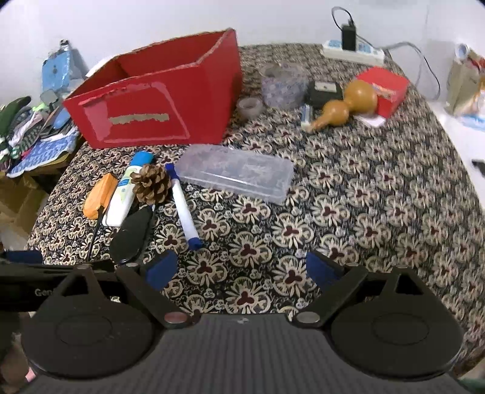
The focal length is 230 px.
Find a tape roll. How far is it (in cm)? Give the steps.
Location: (250, 108)
Endpoints: (237, 114), (262, 101)
Size in the image = sqrt((262 - 237)^2 + (114 - 101)^2) = 28 px
True size: about 4.5 cm
Distance from the camera = focal length * true size / size in the image = 230 * 4.5 / 28 = 37.0 cm
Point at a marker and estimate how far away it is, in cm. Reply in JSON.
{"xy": [183, 206], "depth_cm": 25.2}
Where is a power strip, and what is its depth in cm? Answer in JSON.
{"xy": [352, 55], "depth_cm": 43.2}
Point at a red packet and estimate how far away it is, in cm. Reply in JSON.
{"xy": [385, 88], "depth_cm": 29.7}
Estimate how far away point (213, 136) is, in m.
0.315
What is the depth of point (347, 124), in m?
0.313
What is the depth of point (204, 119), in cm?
29.0
